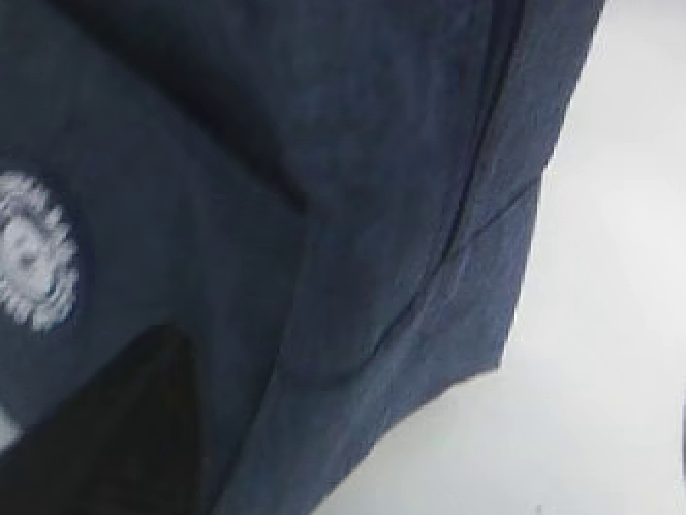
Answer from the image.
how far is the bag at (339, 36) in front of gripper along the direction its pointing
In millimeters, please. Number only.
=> 41
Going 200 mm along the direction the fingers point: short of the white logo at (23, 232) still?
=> No
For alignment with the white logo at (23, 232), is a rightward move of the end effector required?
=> No
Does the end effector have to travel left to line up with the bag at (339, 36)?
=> Yes
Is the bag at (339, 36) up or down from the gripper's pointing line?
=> up
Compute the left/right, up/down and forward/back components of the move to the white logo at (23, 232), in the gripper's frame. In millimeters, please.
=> left by 85, down by 22 and forward by 85
